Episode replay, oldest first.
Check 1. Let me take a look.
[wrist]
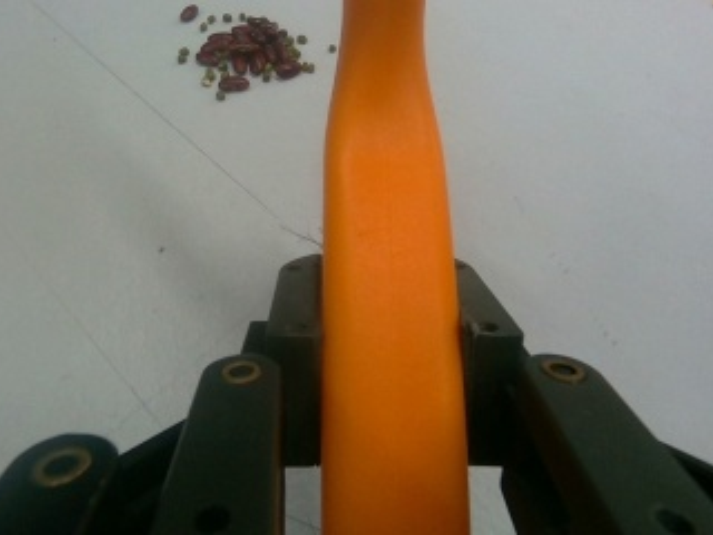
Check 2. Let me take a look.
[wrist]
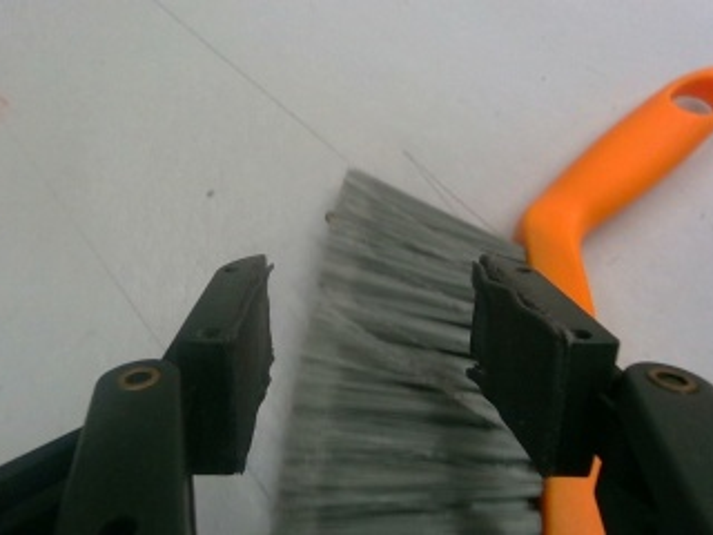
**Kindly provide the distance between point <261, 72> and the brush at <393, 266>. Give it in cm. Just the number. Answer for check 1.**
21.6

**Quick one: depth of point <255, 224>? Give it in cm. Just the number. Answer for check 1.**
21.8

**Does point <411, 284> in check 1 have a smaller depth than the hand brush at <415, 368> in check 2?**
Yes

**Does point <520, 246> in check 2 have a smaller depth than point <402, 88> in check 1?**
No

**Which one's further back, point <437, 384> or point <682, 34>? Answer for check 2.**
point <682, 34>

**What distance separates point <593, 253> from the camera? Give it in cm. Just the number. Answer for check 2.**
16.7

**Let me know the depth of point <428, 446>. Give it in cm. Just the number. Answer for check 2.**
13.7

